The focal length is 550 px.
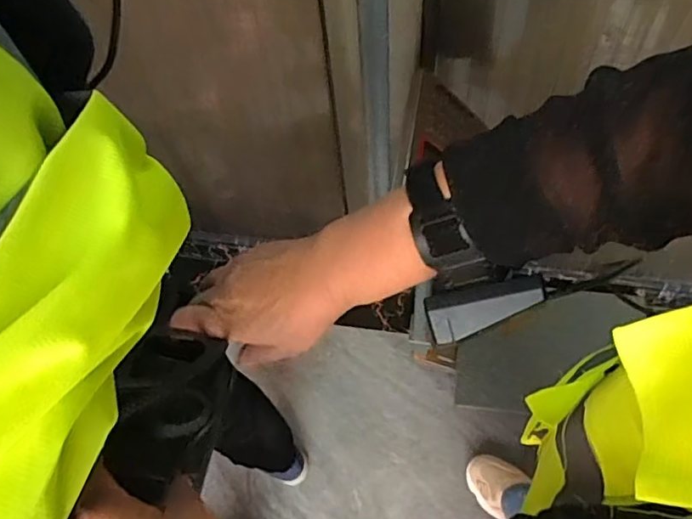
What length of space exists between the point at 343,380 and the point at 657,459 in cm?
111.4

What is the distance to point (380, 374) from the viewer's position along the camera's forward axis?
1290 millimetres

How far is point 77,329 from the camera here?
0.20 metres

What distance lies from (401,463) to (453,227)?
3.263 feet

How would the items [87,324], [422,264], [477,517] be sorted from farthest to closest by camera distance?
[477,517] → [422,264] → [87,324]

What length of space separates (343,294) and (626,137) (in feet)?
0.59

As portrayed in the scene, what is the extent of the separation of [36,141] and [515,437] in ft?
3.75

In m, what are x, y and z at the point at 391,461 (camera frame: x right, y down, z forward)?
(0.098, 0.436, 1.187)

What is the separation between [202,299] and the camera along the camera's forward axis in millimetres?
380

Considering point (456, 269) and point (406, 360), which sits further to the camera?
point (406, 360)

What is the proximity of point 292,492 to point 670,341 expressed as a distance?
1.08m

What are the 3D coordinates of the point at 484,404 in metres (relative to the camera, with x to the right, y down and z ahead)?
(0.284, 0.297, 1.125)

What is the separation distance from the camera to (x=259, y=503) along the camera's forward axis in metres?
1.16

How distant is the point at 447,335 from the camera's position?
0.32 m

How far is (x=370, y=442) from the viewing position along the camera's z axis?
1.21m

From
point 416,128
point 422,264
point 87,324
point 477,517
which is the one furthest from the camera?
point 477,517

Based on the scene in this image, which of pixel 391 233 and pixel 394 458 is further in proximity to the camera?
pixel 394 458

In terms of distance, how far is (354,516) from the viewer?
1136mm

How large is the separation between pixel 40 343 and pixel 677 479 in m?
0.23

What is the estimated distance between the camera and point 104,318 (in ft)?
0.70

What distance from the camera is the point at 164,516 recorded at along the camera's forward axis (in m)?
0.28

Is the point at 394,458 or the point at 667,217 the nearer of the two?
the point at 667,217

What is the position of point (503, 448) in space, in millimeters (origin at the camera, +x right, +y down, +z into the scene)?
(336, 404, 1173)
